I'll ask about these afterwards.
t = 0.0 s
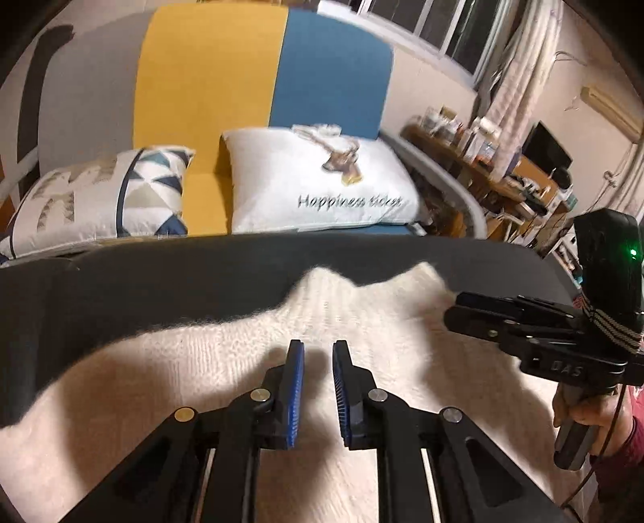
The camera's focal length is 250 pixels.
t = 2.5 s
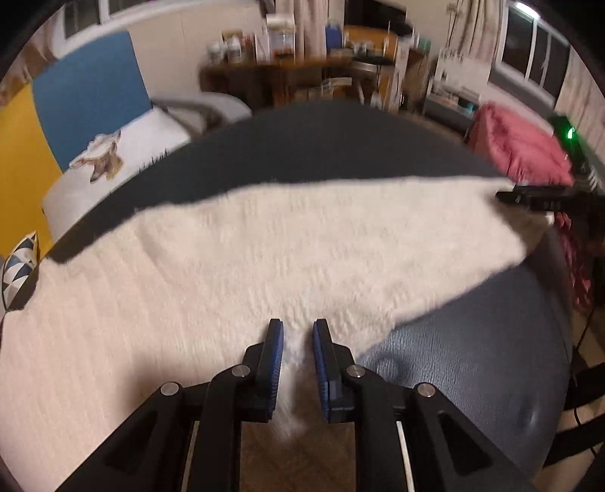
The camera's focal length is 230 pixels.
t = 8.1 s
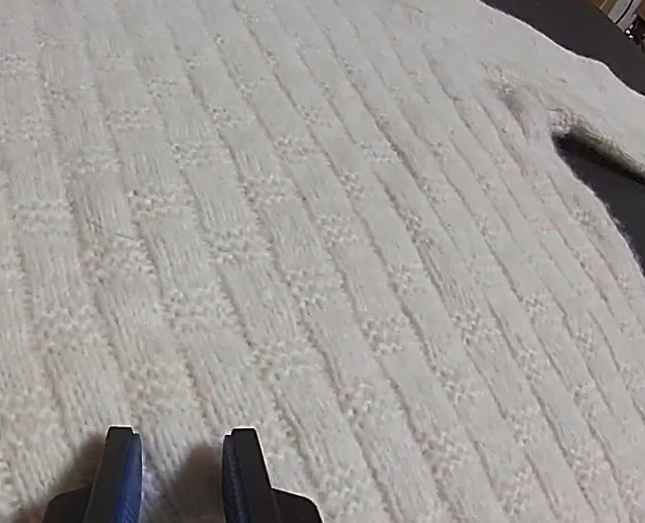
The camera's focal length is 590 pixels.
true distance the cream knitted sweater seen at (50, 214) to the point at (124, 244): 0.022 metres.
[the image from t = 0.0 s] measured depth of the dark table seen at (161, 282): 0.149 metres.
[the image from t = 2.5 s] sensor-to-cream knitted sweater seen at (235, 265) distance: 0.135 metres.
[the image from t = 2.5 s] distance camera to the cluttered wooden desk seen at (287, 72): 0.620 metres.
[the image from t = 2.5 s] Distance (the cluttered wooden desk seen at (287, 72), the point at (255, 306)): 0.864 metres.
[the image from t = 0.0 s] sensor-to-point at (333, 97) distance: 0.569 metres.
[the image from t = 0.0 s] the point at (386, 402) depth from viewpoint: 0.073 metres.
